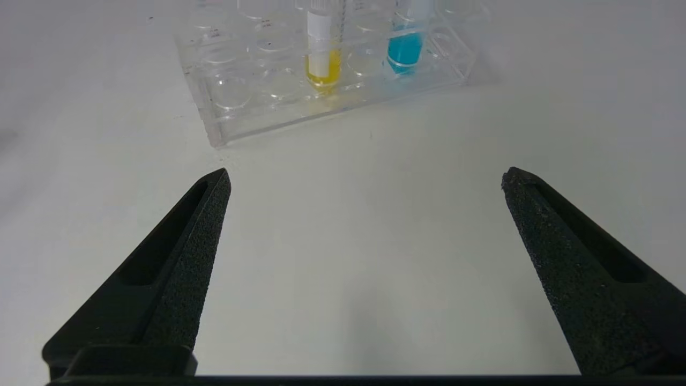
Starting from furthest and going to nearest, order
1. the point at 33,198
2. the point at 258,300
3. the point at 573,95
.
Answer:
the point at 573,95
the point at 33,198
the point at 258,300

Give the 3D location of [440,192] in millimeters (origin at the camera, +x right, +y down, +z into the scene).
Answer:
(82, 2, 280)

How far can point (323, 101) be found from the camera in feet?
1.016

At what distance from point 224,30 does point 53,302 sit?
0.277 metres

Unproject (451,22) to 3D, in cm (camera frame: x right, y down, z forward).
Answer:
(12.6, -18.9, 38.8)

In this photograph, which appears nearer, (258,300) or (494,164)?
(258,300)

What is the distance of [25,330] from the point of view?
208mm

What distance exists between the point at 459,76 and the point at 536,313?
227 millimetres

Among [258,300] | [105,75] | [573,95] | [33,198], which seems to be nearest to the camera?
[258,300]

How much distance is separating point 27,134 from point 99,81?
0.071 meters

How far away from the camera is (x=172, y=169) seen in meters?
0.270

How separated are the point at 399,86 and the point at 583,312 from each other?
28.1cm

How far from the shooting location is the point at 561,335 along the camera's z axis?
232 millimetres

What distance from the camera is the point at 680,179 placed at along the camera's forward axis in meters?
0.306

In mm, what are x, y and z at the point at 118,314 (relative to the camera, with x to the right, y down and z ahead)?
(-42, 24, 65)

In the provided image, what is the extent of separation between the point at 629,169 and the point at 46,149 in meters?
0.493

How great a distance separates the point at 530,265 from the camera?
25.5 centimetres

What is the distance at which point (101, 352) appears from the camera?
0.190 ft

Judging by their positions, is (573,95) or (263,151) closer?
(263,151)

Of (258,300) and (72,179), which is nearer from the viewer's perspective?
(258,300)

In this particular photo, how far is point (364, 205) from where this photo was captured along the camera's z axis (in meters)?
0.269

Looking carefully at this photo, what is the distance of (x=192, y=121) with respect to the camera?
0.293 meters

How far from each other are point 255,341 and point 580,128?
0.341 m
